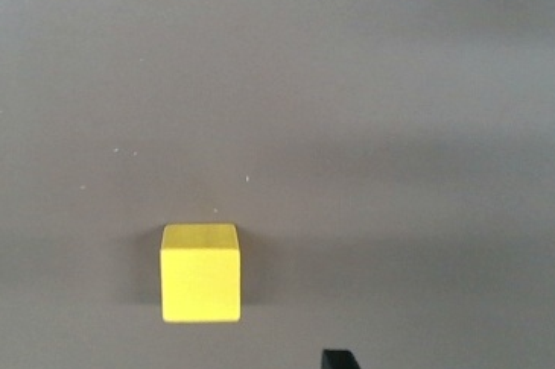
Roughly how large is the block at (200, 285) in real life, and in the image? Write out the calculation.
Physical size: about 6.5 cm
Opposite edges: (200, 223), (200, 322)
Size in the image = 322 - 223 = 99 px
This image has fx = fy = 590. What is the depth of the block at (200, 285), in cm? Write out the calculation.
Distance = focal length * physical size / size in the image = 590 * 6.5 / 99 = 38.7 cm
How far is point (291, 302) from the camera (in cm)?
42.1
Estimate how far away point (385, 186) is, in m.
0.40
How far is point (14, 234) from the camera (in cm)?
41.2
